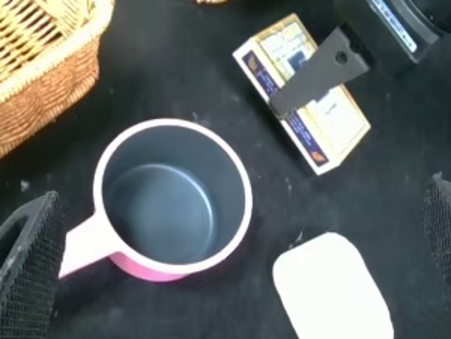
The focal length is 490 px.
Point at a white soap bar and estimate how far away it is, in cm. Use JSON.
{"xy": [334, 306], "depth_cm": 30.6}
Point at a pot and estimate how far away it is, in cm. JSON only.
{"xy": [175, 202], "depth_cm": 31.1}
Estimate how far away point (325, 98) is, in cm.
31.7
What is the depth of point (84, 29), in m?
0.257
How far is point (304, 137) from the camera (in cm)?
30.6
